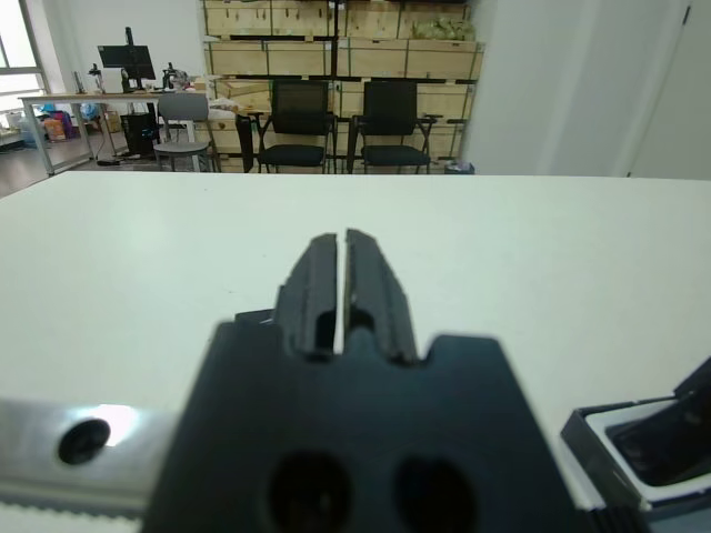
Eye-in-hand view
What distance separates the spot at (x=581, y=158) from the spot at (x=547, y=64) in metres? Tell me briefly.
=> Close to 0.69 m.
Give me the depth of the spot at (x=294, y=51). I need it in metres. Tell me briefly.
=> Maybe 2.60 m.
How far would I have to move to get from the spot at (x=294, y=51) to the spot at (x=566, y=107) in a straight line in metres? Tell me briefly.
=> Close to 2.04 m.
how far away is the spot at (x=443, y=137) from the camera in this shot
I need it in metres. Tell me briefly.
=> It's 2.66 m away.
